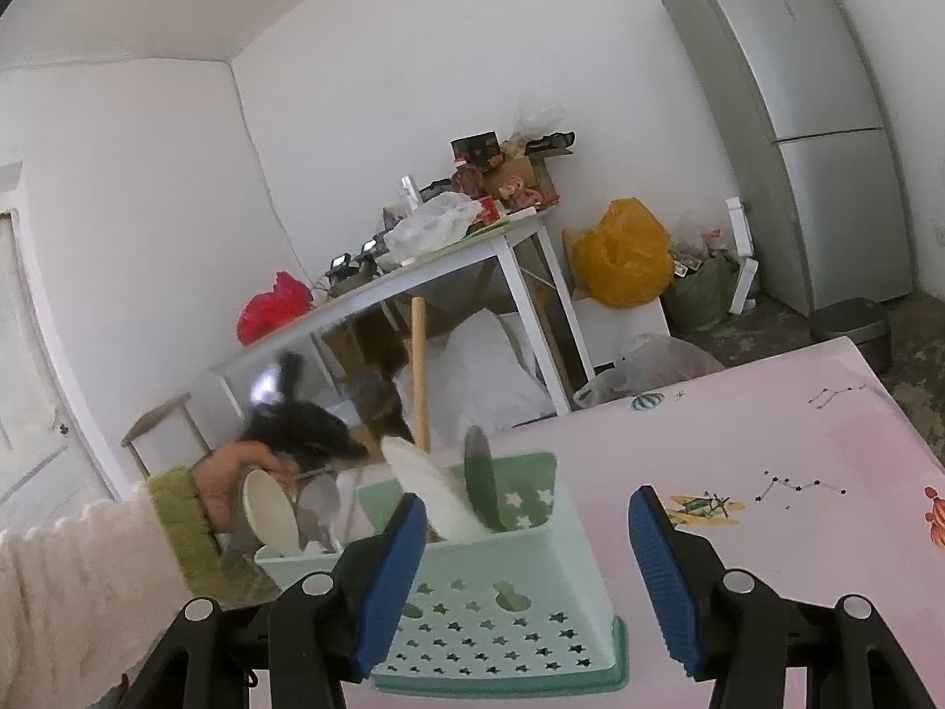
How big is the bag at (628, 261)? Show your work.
Real size ~ 36.7 cm
Endpoints: (595, 228), (661, 294)
Size in pixels = sqrt((661 - 595)**2 + (294 - 228)**2) = 93 px
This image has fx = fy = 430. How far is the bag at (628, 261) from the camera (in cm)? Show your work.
Distance = focal length * real size / size in pixels = 430 * 36.7 / 93 = 169.7 cm
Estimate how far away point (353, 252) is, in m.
2.209
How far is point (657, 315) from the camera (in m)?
1.650
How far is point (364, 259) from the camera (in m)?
1.403
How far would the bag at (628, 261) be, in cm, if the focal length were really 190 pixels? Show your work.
Distance = focal length * real size / size in pixels = 190 * 36.7 / 93 = 75.0 cm
